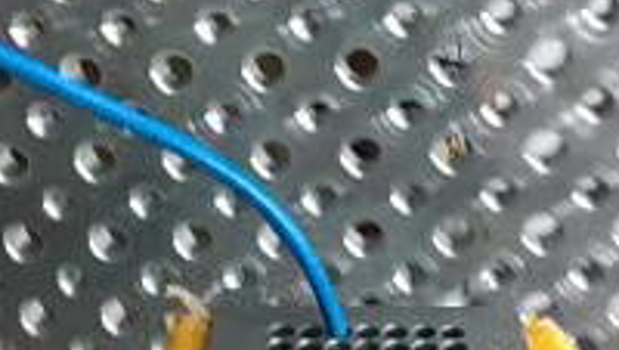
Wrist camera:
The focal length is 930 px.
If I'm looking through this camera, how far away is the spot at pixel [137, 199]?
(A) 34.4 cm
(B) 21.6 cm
B
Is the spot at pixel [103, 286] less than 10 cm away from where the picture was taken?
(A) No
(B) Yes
A
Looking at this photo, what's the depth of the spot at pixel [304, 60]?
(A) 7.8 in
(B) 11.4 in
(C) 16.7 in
A
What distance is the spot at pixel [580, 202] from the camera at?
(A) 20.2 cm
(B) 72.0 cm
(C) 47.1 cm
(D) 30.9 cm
A
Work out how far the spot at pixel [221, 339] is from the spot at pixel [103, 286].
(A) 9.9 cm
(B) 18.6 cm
A
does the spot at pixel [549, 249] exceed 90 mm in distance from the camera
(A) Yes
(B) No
A
